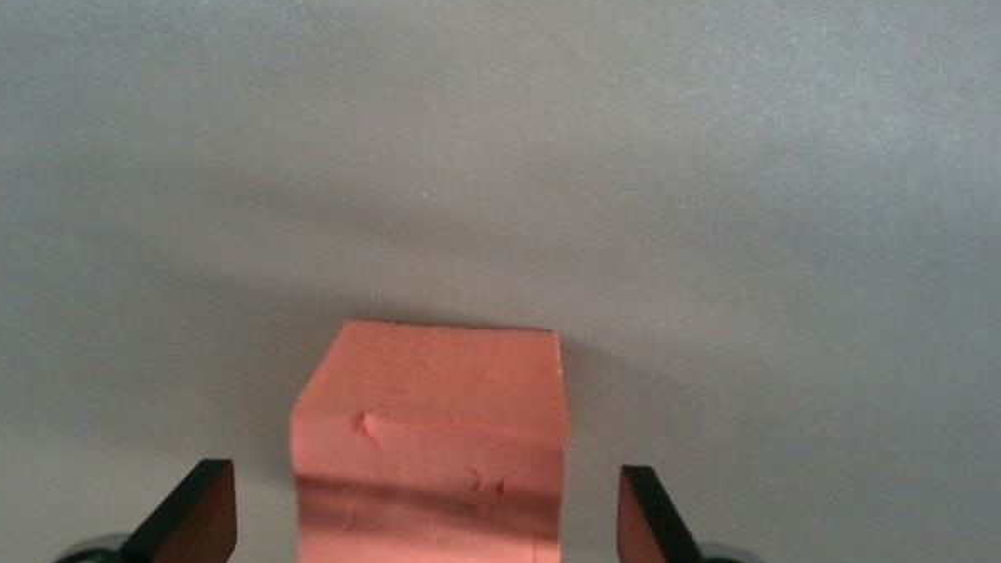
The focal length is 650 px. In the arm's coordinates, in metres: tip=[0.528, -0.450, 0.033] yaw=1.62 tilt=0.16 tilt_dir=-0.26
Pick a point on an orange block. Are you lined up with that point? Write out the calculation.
Orange block: pixel (430, 494)
Spot straight below the gripper: (427, 502)
Gap right in the picture: about 0.003 m
Gap up in the picture: about 0.017 m
Picture right, in the arm's axes = (cos(yaw), sin(yaw)) = (cos(1.62), sin(1.62)) = (-0.049, 0.999)
Picture up, in the arm's axes = (-sin(yaw), cos(yaw)) = (-0.999, -0.049)
Move = gap right * picture right + gap up * picture up = 0.003 * (-0.049, 0.999) + 0.017 * (-0.999, -0.049) = (-0.017, 0.002) m
New position = tip + move = (0.528, -0.450) + (-0.017, 0.002) = (0.511, -0.448) m
Length of the move = sqrt((-0.017)^2 + 0.002^2) = 0.017 m
Lined up (within 0.02 m)? 0.017 < 0.02, so yes
